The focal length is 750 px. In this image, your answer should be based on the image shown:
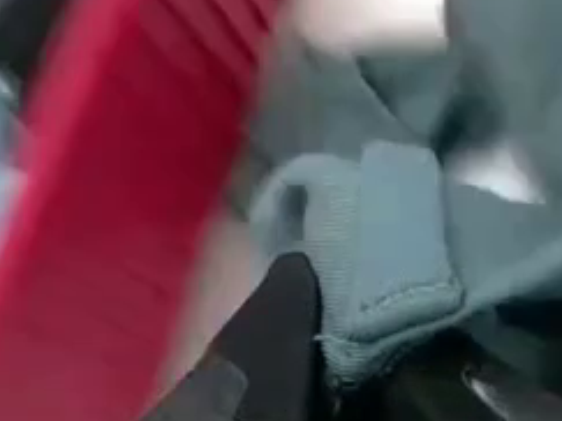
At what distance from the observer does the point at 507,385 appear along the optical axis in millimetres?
69

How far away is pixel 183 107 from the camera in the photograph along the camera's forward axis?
1.625 ft

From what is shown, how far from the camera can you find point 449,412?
6.4cm

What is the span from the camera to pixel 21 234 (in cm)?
35.5

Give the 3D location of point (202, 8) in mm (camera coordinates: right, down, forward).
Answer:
(-53, -136, 493)

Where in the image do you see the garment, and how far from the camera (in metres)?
[385,262], 0.093 metres

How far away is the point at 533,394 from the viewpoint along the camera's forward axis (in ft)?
0.222

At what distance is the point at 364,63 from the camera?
1.774ft

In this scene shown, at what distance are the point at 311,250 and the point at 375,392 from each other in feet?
0.098

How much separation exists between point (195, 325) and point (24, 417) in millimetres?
171

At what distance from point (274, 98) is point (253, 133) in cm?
3.2

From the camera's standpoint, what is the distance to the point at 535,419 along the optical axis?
6.3 centimetres

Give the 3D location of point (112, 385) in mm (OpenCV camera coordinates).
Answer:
(-105, 107, 466)

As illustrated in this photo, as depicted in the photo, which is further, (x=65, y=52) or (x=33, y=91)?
(x=33, y=91)

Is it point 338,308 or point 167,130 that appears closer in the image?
point 338,308

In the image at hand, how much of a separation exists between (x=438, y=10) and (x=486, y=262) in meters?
0.516

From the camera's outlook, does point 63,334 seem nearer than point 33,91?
Yes

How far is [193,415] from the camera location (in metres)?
0.064
